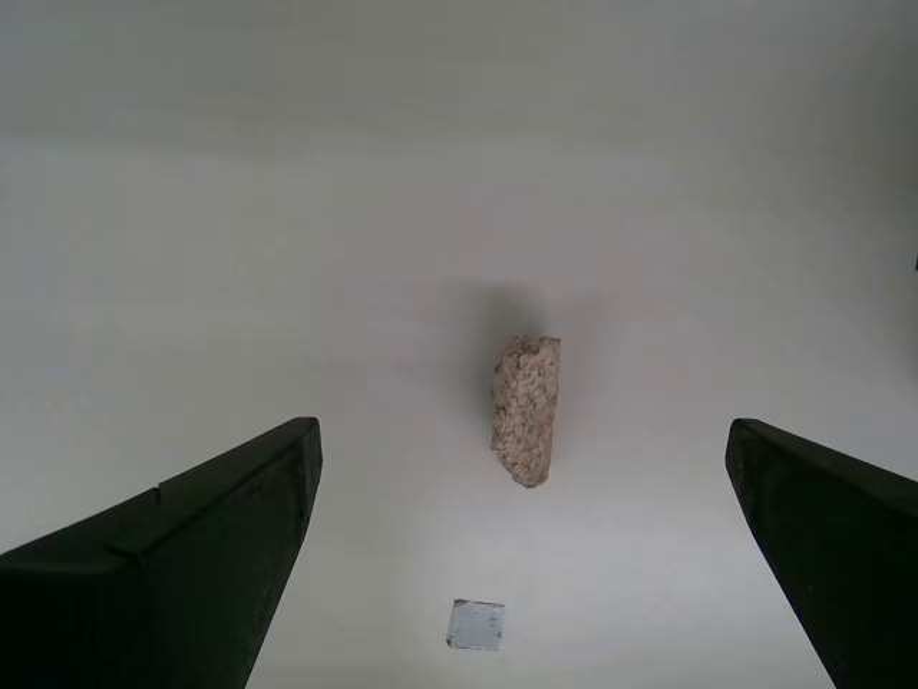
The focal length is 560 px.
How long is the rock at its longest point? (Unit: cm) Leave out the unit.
6.1
